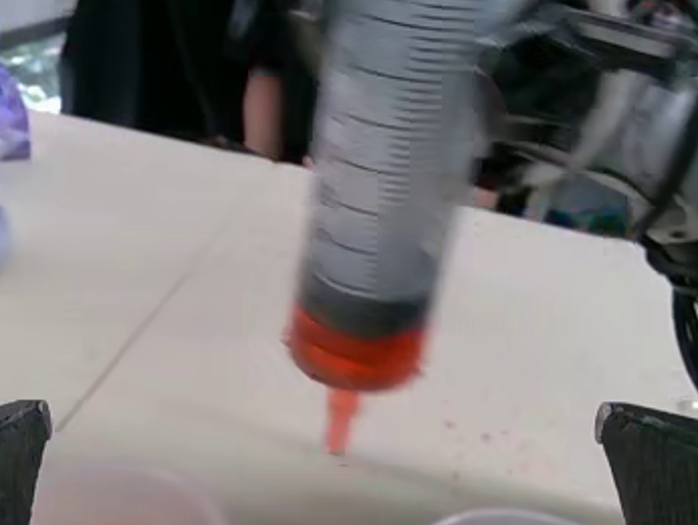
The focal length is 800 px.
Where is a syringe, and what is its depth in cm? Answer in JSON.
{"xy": [398, 45], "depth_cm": 16.7}
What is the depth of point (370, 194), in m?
0.190
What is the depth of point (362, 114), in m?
0.181
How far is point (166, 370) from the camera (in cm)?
46.5
